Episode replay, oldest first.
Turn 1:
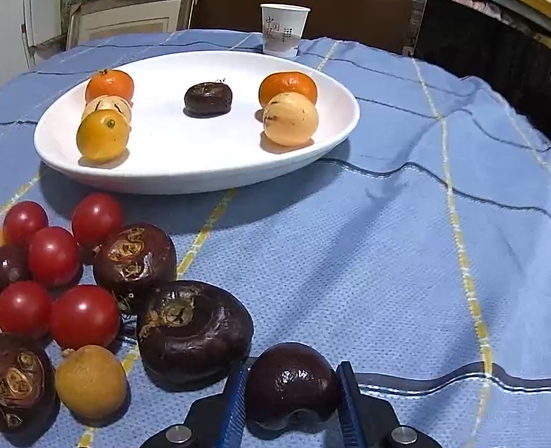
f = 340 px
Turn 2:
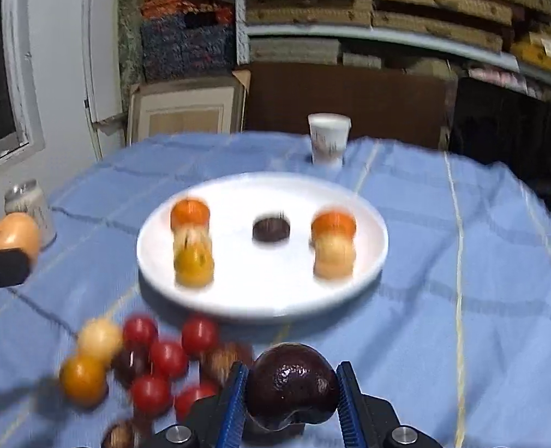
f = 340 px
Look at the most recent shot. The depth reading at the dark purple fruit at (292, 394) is 10.0 cm.
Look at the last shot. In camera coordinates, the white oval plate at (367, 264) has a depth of 30.0 cm.
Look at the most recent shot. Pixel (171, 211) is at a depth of 37.4 cm.
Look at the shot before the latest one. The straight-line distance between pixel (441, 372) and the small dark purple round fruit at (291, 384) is 7.5 cm.
